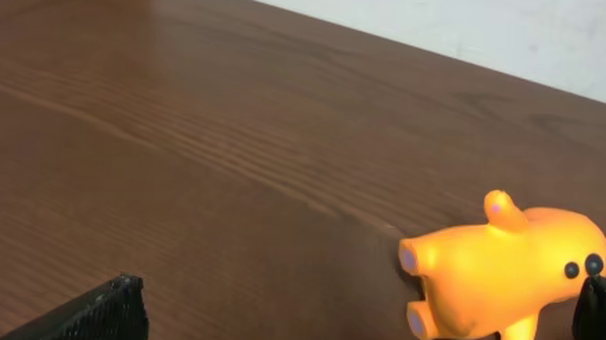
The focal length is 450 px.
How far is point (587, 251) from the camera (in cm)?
26.6
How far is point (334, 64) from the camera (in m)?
0.545
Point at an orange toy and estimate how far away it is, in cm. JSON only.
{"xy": [504, 267], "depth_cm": 24.5}
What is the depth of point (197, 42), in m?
0.537
